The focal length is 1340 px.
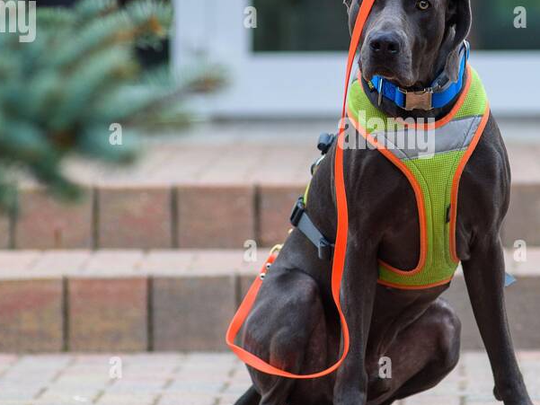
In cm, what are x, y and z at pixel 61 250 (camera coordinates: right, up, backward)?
(-81, -18, -531)

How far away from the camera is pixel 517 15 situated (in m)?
6.96

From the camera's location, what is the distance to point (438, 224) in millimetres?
3314

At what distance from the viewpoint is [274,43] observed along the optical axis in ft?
23.4

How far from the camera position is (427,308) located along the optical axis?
3.60 metres

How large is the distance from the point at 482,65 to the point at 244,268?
2.53 metres

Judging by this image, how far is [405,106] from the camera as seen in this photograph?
334 cm

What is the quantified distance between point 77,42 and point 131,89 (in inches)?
3.7

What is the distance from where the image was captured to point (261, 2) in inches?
282

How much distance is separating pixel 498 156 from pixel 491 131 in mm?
67

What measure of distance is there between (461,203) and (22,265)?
87.2 inches

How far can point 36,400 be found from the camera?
4128 millimetres

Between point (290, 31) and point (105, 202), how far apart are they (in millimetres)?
2188

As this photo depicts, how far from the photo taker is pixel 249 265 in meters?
4.91

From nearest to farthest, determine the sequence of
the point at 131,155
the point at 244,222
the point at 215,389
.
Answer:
1. the point at 131,155
2. the point at 215,389
3. the point at 244,222

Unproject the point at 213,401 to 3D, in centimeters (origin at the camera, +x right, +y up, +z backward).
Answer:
(-17, -61, -413)

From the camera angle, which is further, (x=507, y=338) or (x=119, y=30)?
(x=507, y=338)

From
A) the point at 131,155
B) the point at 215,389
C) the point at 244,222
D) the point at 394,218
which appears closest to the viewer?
the point at 131,155

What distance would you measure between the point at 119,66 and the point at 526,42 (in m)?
5.87

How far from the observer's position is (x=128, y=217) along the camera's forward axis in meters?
5.30

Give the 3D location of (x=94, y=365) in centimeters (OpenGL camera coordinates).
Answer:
(-60, -56, -465)

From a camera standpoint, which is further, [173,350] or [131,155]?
[173,350]

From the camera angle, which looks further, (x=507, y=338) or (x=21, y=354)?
(x=21, y=354)
